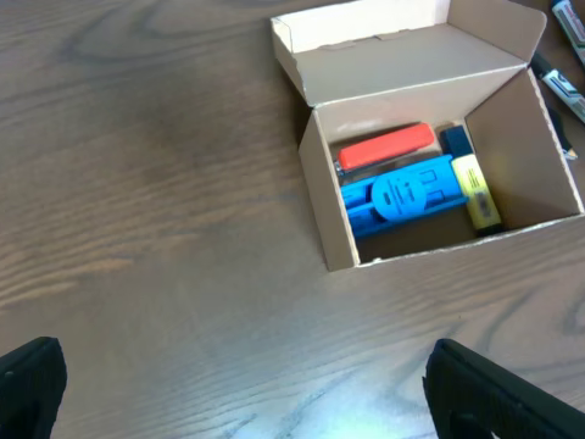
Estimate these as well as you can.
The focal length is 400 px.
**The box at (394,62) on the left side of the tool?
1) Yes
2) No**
2

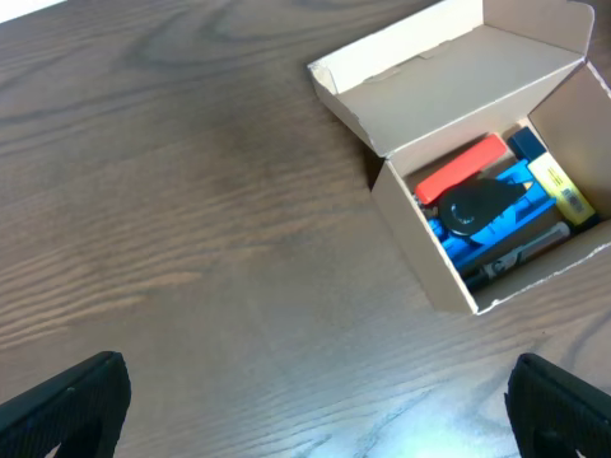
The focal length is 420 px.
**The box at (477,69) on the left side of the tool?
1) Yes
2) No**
2

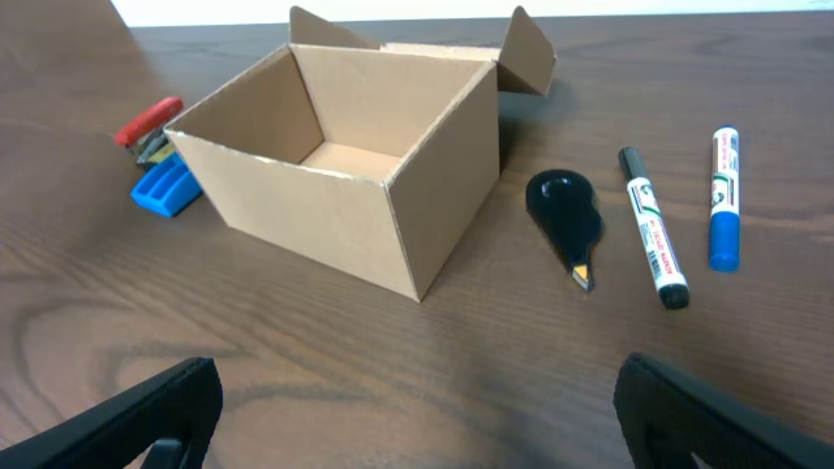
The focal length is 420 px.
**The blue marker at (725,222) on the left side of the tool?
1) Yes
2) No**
2

